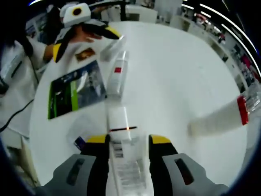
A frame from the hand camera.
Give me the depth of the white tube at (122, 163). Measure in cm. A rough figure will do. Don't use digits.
nine centimetres

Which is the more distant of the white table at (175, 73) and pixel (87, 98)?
the white table at (175, 73)

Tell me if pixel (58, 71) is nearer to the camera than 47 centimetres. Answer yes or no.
yes

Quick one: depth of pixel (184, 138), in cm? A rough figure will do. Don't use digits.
thirteen centimetres

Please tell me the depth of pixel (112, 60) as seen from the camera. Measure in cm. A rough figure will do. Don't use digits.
twenty-one centimetres

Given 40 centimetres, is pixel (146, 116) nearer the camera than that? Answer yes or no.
yes

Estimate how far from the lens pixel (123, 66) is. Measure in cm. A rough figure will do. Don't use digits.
seventeen centimetres

